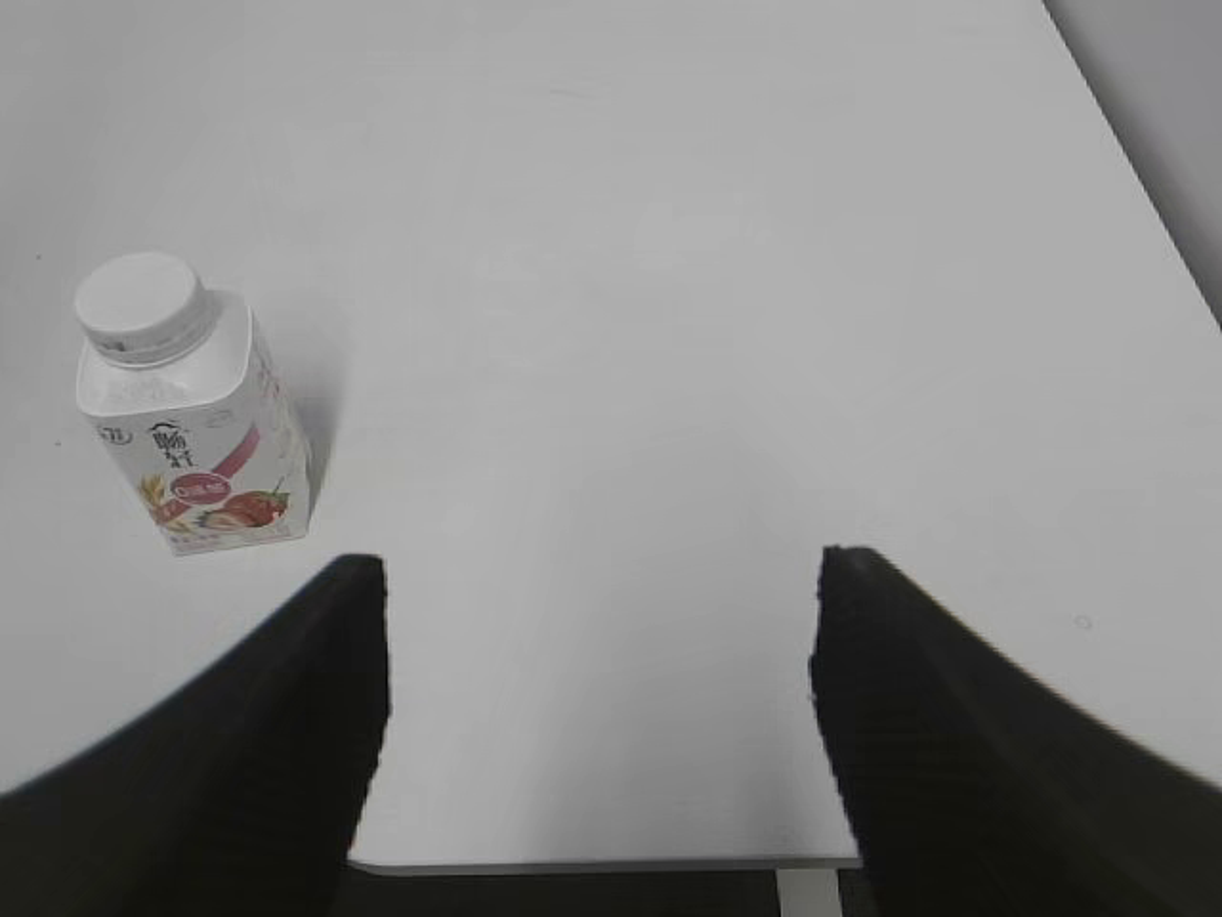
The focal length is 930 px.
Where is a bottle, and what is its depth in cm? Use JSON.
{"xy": [197, 430], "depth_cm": 31.8}
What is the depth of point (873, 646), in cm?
9.9
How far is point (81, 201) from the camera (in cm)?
51.3
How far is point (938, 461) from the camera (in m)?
0.416
